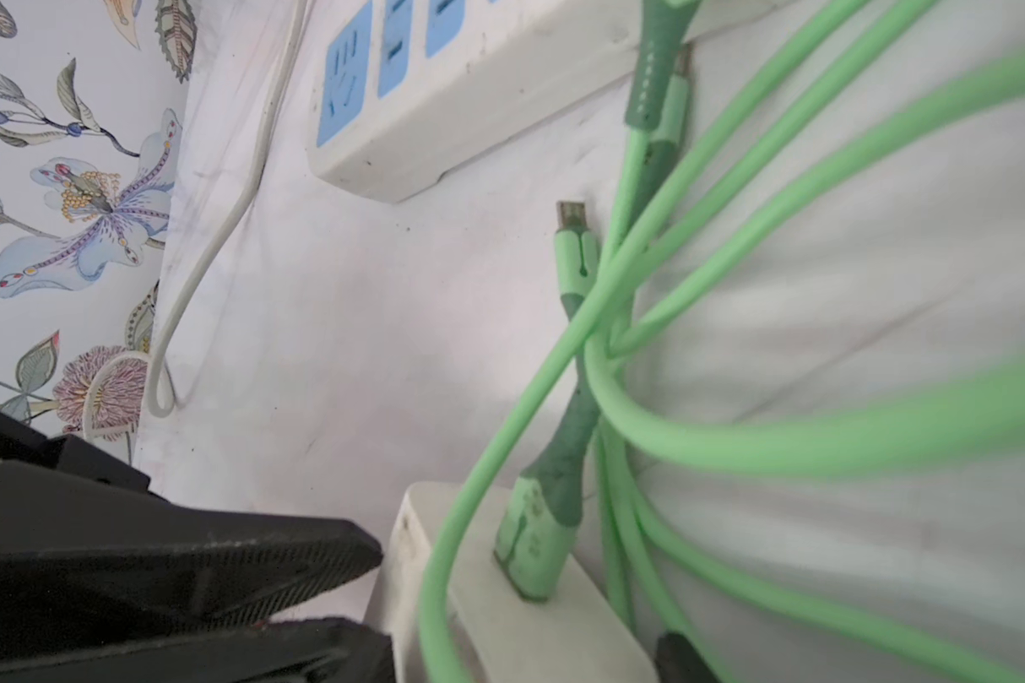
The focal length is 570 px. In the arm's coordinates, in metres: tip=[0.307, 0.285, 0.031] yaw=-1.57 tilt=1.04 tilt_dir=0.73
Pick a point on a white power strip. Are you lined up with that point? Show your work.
White power strip: at (495, 28)
Going straight down, the gripper lands at: (527, 677)
Error right in the picture ≈ 0.001 m
Error up in the picture ≈ 0.113 m
Picture right, in the arm's axes = (cos(yaw), sin(yaw)) = (cos(-1.57), sin(-1.57)) = (0.001, -1.000)
Picture up, in the arm's axes = (-sin(yaw), cos(yaw)) = (1.000, 0.001)
Move = error right × picture right + error up × picture up = 0.001 × (0.001, -1.000) + 0.113 × (1.000, 0.001) = (0.113, -0.001) m
Goal = tip + move = (0.307, 0.285) + (0.113, -0.001) = (0.420, 0.284) m
Length of the move = √(0.113² + (-0.001)²) = 0.113 m
Lined up (within 0.02 m)? 0.113 ≥ 0.02, so no
